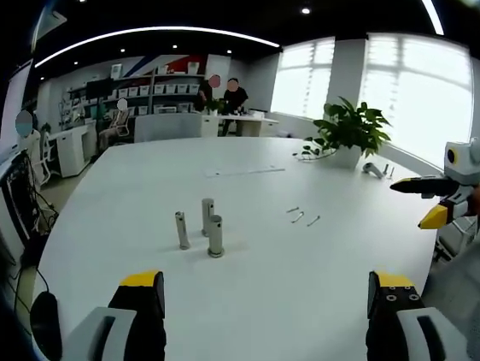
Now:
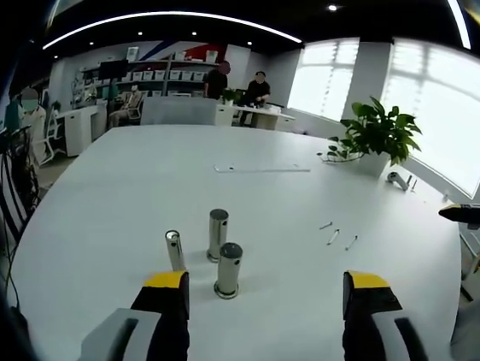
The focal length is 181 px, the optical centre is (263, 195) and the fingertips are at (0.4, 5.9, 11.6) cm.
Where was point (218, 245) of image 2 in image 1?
[208, 223]
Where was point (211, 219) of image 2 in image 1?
[203, 205]
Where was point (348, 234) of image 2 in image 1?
[312, 215]
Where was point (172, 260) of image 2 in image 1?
[179, 235]
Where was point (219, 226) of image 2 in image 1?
[208, 208]
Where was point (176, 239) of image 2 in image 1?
[182, 216]
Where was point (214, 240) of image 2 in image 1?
[206, 219]
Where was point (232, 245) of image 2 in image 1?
[216, 216]
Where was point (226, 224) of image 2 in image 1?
[213, 207]
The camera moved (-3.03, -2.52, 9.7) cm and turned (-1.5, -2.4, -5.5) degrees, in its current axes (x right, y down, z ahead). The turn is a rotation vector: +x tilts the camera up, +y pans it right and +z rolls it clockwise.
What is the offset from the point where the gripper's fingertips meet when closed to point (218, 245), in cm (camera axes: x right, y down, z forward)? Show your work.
Same point in image 1: (208, 223)
Lens distortion: small
Without the rotation = (208, 223) rotated by (1.5, 2.4, 5.5) degrees = (214, 213)
Disparity in y = 213 - 245 = -32 px
Pixels from centre = 213 - 195 = 18 px
Depth = (focal length · move down - pixels from centre · move ahead) / disparity = (181 · (-2.52) - 18 · 9.7) / (-32) = (-456.12 - 174.6) / (-32) = -630.72 / (-32) = 19.7 cm
Right of the camera ≈ -5.1 cm
Down from the camera ≈ 5.8 cm
From the fingertips = (right, down, depth) - fingertips = (-5.1, 5.8, 19.7) - (0.4, 5.9, 11.6) = (-5.5, -0.1, 8.1) cm
If I closed now, would that point be between the fingertips? no
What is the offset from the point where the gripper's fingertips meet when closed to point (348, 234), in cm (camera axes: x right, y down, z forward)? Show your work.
Same point in image 1: (312, 215)
Lens distortion: too large to triangulate
Depth ≈ 29.9 cm
Right of the camera ≈ 15.7 cm
Down from the camera ≈ 7.2 cm
From the fingertips = (right, down, depth) - fingertips = (15.7, 7.2, 29.9) - (0.4, 5.9, 11.6) = (15.3, 1.3, 18.3) cm
If I closed now, would that point be between the fingertips? no
